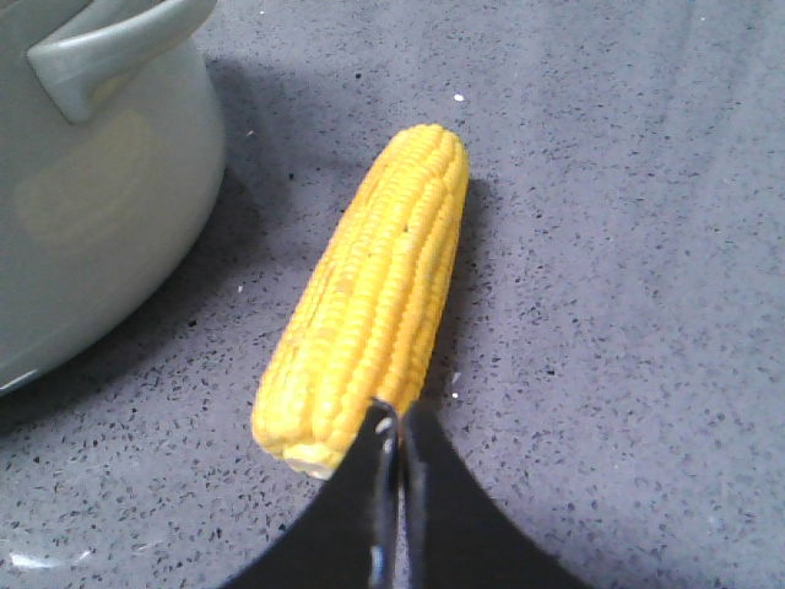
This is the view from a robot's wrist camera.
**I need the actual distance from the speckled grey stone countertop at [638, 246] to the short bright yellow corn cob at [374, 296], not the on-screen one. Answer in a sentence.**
Measured point to point, the speckled grey stone countertop at [638, 246] and the short bright yellow corn cob at [374, 296] are 13 centimetres apart.

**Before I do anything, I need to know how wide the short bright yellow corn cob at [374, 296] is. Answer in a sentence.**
For the short bright yellow corn cob at [374, 296], the width is 5 centimetres.

